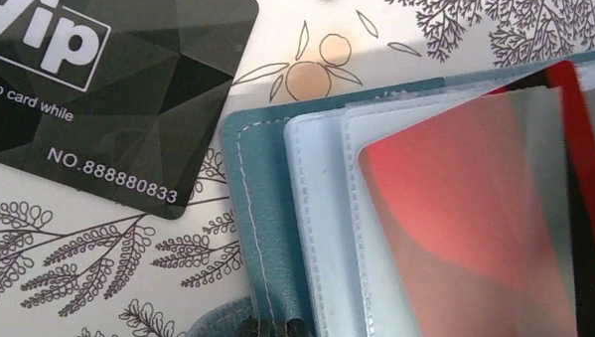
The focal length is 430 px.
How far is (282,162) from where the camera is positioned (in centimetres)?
9.6

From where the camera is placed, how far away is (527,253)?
0.103 metres

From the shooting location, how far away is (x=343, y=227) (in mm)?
94

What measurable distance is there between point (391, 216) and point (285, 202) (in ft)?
0.077

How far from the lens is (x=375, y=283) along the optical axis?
96mm

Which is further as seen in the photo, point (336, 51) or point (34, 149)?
point (336, 51)

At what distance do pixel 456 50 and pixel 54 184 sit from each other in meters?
0.104

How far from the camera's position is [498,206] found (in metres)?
0.101

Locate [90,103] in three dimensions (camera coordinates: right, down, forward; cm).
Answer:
(-4.3, -1.3, 8.6)

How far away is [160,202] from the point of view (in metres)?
0.091

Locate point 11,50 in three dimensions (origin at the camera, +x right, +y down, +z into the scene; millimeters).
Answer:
(-56, -23, 81)

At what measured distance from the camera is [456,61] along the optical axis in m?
0.119

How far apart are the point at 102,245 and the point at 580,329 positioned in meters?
0.114

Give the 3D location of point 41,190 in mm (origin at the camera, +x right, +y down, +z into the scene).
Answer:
(-52, 4, 83)

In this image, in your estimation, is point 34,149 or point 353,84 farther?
point 353,84

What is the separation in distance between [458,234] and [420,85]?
1.54 inches

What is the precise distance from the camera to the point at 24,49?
0.082m

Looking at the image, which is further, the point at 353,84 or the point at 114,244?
the point at 353,84

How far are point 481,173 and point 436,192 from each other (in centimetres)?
1.2

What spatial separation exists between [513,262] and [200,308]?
7.3 cm

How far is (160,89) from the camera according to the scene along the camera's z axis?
0.091 metres
